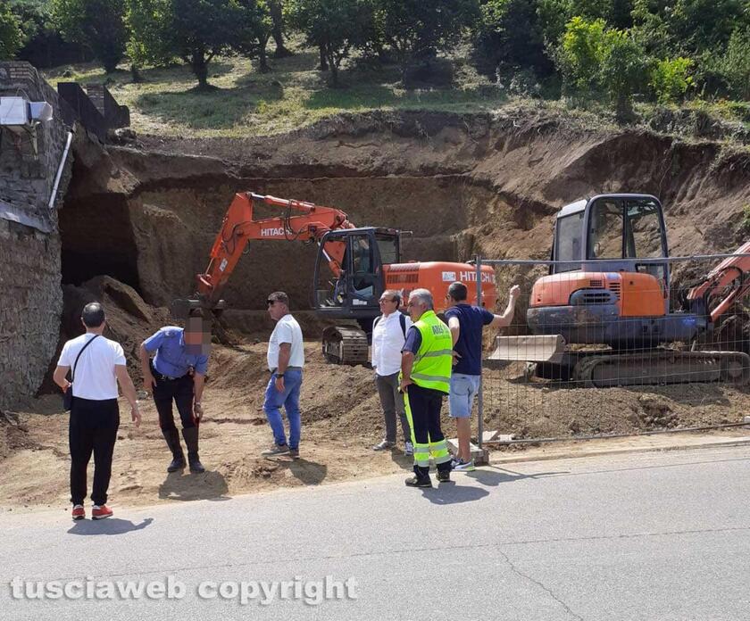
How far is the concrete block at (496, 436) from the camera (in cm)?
902.0
